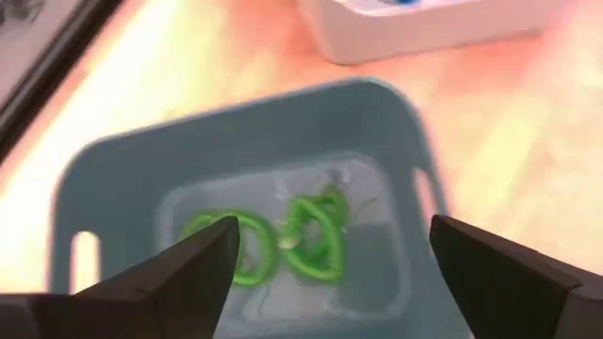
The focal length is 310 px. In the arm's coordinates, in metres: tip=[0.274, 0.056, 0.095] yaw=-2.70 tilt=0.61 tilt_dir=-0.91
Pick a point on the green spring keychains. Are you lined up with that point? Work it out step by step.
Green spring keychains: pixel (316, 242)
Where the gripper would land if lowered straight down: (342, 236)
Offset right in the image: about -0.017 m
Offset up in the image: about -0.004 m
Image right, in the arm's axes = (cos(yaw), sin(yaw)) = (cos(-2.70), sin(-2.70)) = (-0.904, -0.427)
Image up, in the arm's axes = (-sin(yaw), cos(yaw)) = (0.427, -0.904)
Move = offset right * image right + offset up * image up = -0.017 * (-0.904, -0.427) + (-0.004) * (0.427, -0.904) = (0.014, 0.011) m
Goal = tip + move = (0.274, 0.056) + (0.014, 0.011) = (0.288, 0.067) m
Distance to move = sqrt(0.014^2 + 0.011^2) = 0.018 m
Lined up (within 0.02 m)? 0.018 < 0.02, so yes
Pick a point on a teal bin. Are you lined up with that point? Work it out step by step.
Teal bin: pixel (112, 179)
Where the gripper would land if lowered straight down: (342, 236)
Offset right in the image: about -0.145 m
Offset up in the image: about 0.035 m
Image right, in the arm's axes = (cos(yaw), sin(yaw)) = (cos(-2.70), sin(-2.70)) = (-0.904, -0.427)
Image up, in the arm's axes = (-sin(yaw), cos(yaw)) = (0.427, -0.904)
Move = offset right * image right + offset up * image up = -0.145 * (-0.904, -0.427) + 0.035 * (0.427, -0.904) = (0.146, 0.030) m
Goal = tip + move = (0.274, 0.056) + (0.146, 0.030) = (0.420, 0.086) m
Distance to move = sqrt(0.146^2 + 0.030^2) = 0.149 m
Lined up (within 0.02 m)? 0.149 >= 0.02, so no
